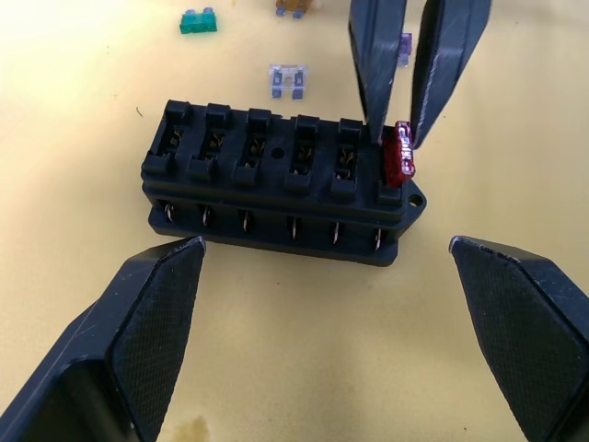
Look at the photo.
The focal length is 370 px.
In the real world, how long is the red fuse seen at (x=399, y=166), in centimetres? About 2.0 cm.
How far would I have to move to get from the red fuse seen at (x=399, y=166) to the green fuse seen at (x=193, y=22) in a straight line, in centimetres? About 14.5 cm.
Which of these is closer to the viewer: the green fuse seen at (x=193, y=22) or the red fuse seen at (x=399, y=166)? The red fuse.
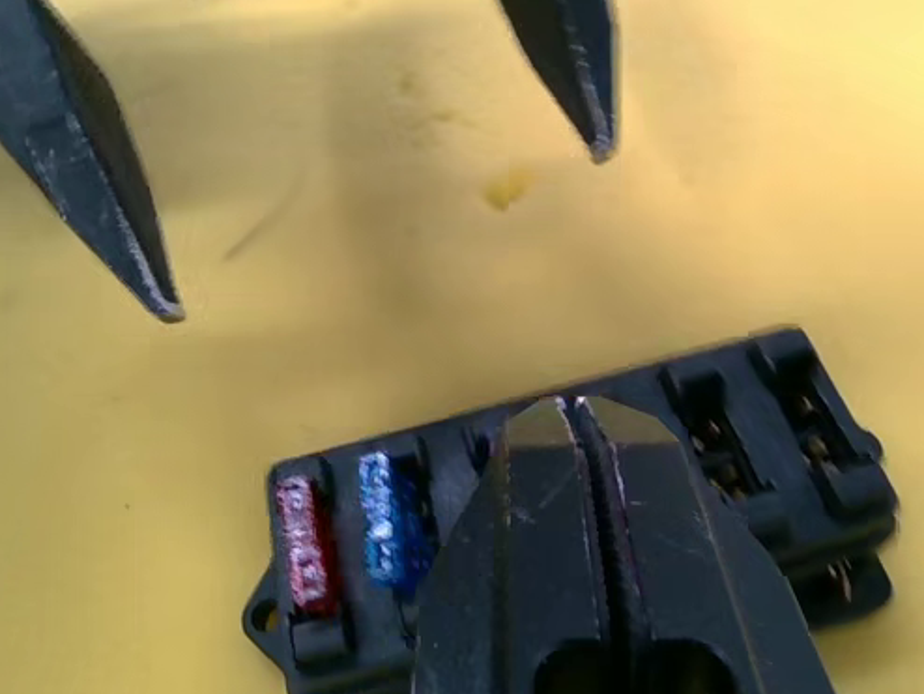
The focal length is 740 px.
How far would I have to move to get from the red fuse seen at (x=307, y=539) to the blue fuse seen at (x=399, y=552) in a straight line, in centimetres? About 1.4 cm.
